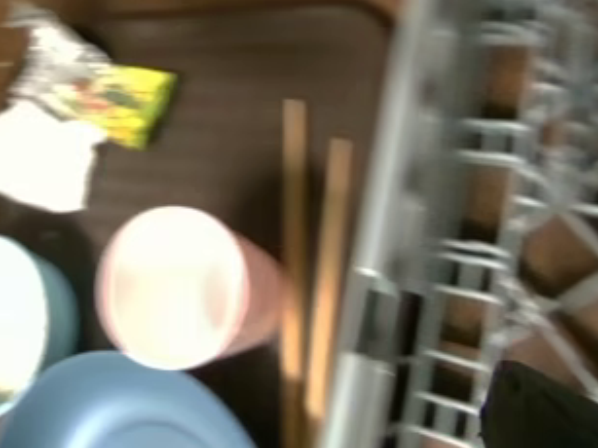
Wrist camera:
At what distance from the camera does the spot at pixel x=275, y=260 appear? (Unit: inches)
Its depth is about 14.5 in.

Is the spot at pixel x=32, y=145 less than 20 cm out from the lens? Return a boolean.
false

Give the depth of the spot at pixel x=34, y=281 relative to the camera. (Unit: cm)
I'd say 38.3 cm.

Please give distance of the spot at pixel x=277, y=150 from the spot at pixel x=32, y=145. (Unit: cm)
Roughly 18.4 cm.

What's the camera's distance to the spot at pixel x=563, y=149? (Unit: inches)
Looks like 12.6 in.

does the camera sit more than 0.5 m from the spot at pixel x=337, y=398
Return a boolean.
false

